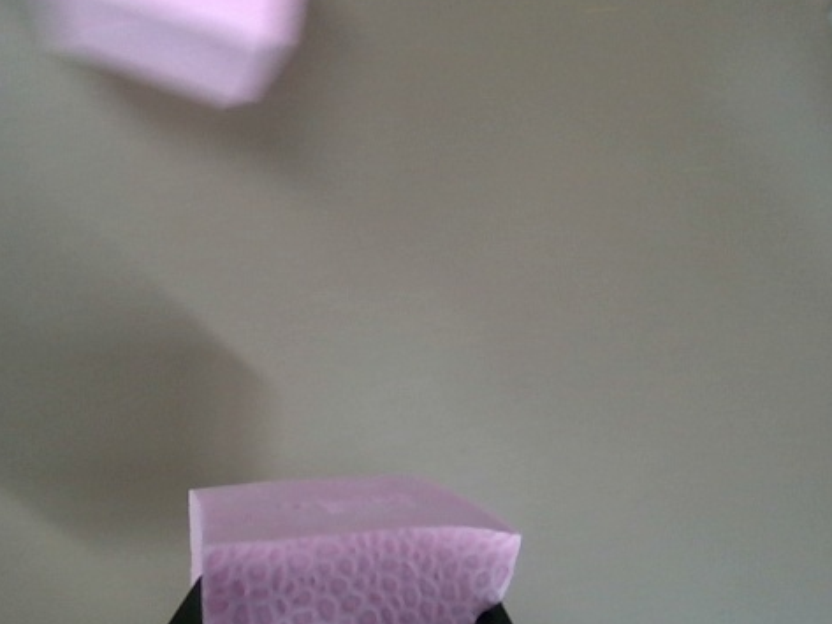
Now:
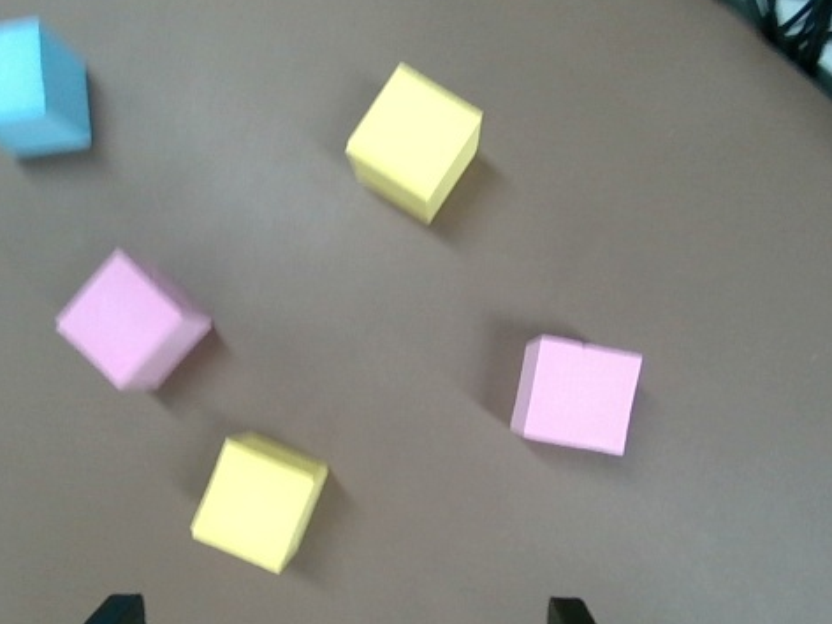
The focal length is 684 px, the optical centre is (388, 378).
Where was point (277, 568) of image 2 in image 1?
out of view
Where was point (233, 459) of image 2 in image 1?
out of view
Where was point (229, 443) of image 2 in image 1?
out of view
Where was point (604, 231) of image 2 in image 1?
out of view
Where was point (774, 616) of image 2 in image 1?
[521, 425]
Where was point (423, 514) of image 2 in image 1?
out of view
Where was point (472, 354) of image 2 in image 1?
out of view
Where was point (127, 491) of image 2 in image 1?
out of view
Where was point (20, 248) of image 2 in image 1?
out of view
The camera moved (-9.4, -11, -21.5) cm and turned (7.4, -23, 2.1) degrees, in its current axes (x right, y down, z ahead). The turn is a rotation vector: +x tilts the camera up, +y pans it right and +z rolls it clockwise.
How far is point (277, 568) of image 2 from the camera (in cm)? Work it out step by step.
Match in image 1: out of view, so can't triangulate
Depth ≈ 42.2 cm
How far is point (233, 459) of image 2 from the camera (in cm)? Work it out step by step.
Match in image 1: out of view, so can't triangulate
Depth ≈ 42.5 cm
